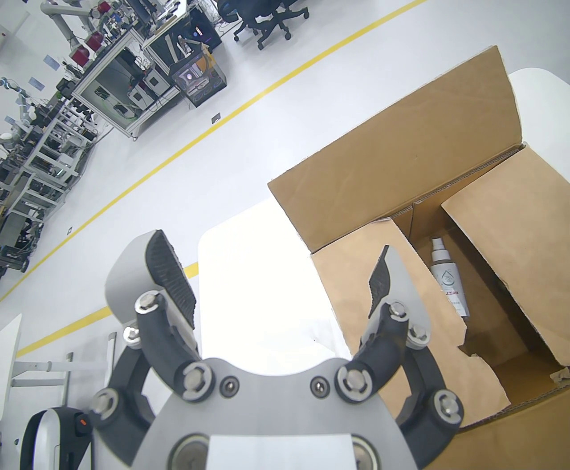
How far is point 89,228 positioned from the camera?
259.4cm

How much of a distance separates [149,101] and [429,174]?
11.501ft

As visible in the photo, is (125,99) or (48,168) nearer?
(125,99)

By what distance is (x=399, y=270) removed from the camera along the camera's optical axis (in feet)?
0.338

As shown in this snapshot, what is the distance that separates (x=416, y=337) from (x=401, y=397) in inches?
7.47

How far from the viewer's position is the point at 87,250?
239.8cm

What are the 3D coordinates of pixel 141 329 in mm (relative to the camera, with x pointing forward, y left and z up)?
(71, 47, -32)

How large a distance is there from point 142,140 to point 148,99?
0.530m

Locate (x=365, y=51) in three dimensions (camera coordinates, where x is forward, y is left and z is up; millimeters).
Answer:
(1576, -690, 1451)

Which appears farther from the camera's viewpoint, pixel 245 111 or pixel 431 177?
pixel 245 111

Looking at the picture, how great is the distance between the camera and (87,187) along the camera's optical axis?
323.8 centimetres

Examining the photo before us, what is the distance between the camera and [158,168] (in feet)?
7.642

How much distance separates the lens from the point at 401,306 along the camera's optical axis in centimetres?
8.5

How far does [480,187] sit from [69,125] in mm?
5915

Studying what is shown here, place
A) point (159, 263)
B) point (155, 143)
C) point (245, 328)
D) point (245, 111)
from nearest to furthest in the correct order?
point (159, 263)
point (245, 328)
point (245, 111)
point (155, 143)

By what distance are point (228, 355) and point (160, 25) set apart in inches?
128.37

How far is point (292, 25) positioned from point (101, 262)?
332.5 cm

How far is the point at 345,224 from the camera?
0.992ft

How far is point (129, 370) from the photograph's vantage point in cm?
7.4

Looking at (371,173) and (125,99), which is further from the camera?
(125,99)

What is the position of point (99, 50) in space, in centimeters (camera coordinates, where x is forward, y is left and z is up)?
(250.9, 234.0, 244.9)

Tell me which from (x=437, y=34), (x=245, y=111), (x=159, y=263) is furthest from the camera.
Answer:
(x=245, y=111)

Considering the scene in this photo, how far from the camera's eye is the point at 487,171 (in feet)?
0.866
